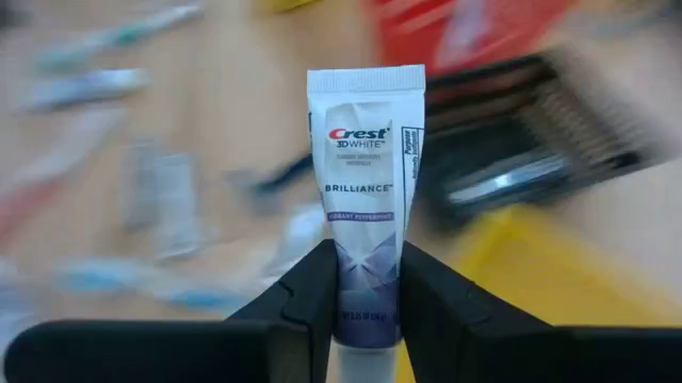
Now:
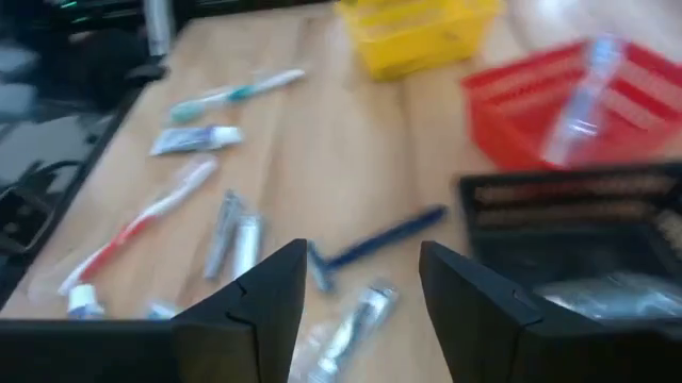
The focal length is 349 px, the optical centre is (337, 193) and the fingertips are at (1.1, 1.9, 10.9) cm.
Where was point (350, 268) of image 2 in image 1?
[284, 189]
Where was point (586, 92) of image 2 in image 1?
[472, 1]
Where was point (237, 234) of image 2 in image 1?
[158, 176]
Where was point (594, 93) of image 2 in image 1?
[479, 1]
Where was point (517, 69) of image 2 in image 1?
out of view
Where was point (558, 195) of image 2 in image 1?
[458, 95]
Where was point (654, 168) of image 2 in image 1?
[528, 60]
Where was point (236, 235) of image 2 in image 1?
[157, 177]
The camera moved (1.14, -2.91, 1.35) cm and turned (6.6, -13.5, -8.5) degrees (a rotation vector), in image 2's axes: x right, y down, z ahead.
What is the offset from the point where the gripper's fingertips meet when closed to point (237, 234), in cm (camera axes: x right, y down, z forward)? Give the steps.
Match in image 1: (158, 176)
Lens distortion: small
Corrected for the turn = (158, 176) rotated by (-6.6, 13.5, 8.5) degrees = (253, 198)
Disparity in y = 198 - 234 = -36 px
Pixels from centre = 198 - 193 = 5 px
Depth = (focal length × move down - pixels from centre × move ahead) / disparity = (349 × (-2.91) - 5 × 1.35) / (-36) = (-1015.59 - 6.75) / (-36) = -1022.34 / (-36) = 28.4 cm
Right of the camera = (x - centre x) × depth / focal length = (237 - 337) × 28.4 / 349 = -8.1 cm
Down from the camera = (y - centre y) × depth / focal length = (234 - 193) × 28.4 / 349 = 3.3 cm
From the fingertips = (right, down, depth) - fingertips = (-8.1, 3.3, 28.4) - (1.1, 1.9, 10.9) = (-9.2, 1.4, 17.5) cm
Would closing now pinch that exact spot? no
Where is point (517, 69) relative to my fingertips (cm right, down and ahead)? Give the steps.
Match in image 1: out of view, so can't triangulate
Estimated depth ≈ 29.5 cm
Right of the camera ≈ 15.4 cm
Down from the camera ≈ -10.6 cm
From the fingertips = (right, down, depth) - fingertips = (15.4, -10.6, 29.5) - (1.1, 1.9, 10.9) = (14.3, -12.5, 18.6) cm
Would closing now pinch that exact spot? no
